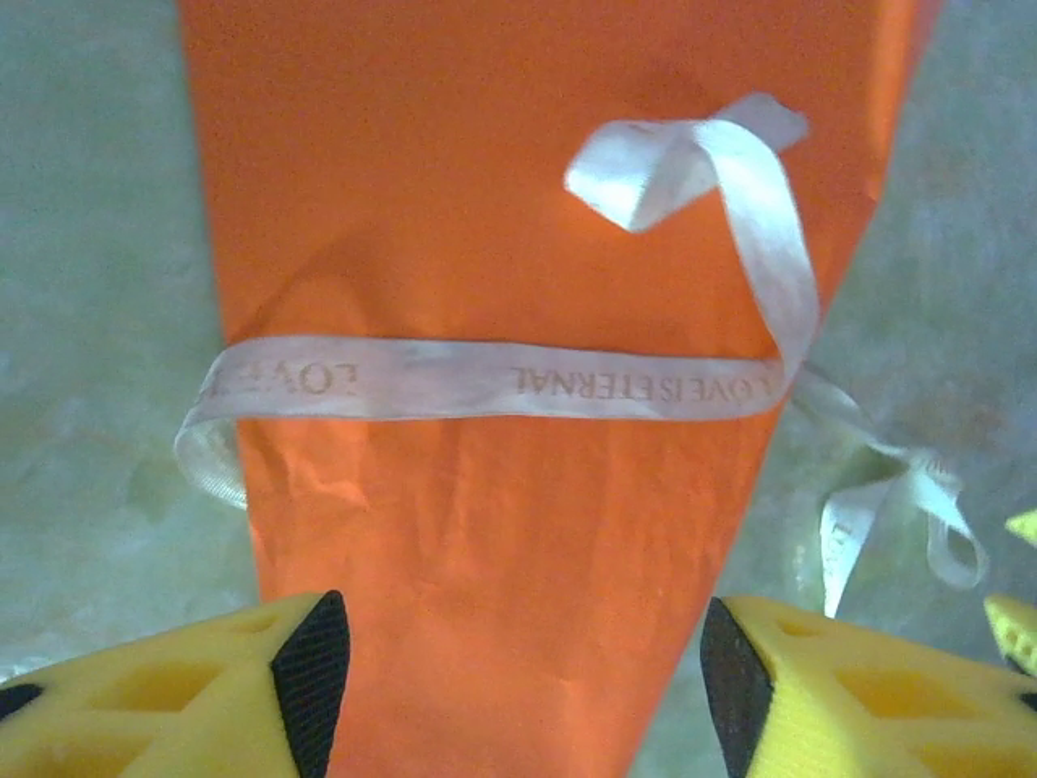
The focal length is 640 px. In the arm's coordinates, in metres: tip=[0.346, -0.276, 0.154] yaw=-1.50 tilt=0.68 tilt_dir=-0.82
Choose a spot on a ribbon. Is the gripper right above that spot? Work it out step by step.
Ribbon: at (486, 376)
Where the gripper would land: (320, 447)
Error right in the image ≈ 0.056 m
Error up in the image ≈ 0.021 m
Image right, in the arm's axes = (cos(yaw), sin(yaw)) = (cos(-1.50), sin(-1.50)) = (0.071, -0.997)
Image up, in the arm's axes = (-sin(yaw), cos(yaw)) = (0.997, 0.071)
Move = error right × image right + error up × image up = 0.056 × (0.071, -0.997) + 0.021 × (0.997, 0.071) = (0.025, -0.054) m
New position = tip + move = (0.346, -0.276) + (0.025, -0.054) = (0.371, -0.330) m
Distance to move = √(0.025² + (-0.054)²) = 0.060 m
Lined up (within 0.02 m)? 0.060 ≥ 0.02, so no
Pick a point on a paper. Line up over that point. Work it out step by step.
Paper: at (486, 180)
Where the gripper would land: (320, 447)
Error right in the image ≈ 0.059 m
Error up in the image ≈ 0.088 m
Image right, in the arm's axes = (cos(yaw), sin(yaw)) = (cos(-1.50), sin(-1.50)) = (0.071, -0.997)
Image up, in the arm's axes = (-sin(yaw), cos(yaw)) = (0.997, 0.071)
Move = error right × image right + error up × image up = 0.059 × (0.071, -0.997) + 0.088 × (0.997, 0.071) = (0.092, -0.053) m
New position = tip + move = (0.346, -0.276) + (0.092, -0.053) = (0.438, -0.329) m
Distance to move = √(0.092² + (-0.053)²) = 0.106 m
Lined up before the move (within 0.02 m)? 0.106 ≥ 0.02, so no
